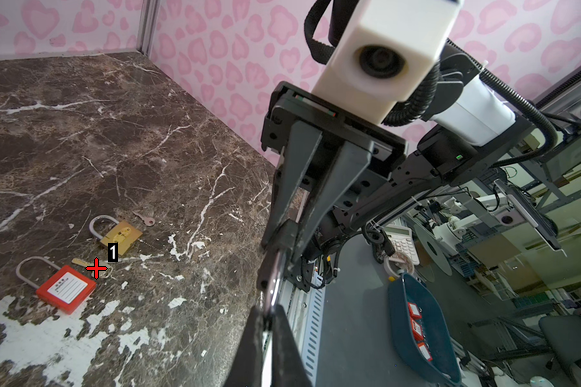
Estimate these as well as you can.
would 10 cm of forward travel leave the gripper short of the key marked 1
Yes.
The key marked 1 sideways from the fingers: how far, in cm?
24.7 cm to the left.
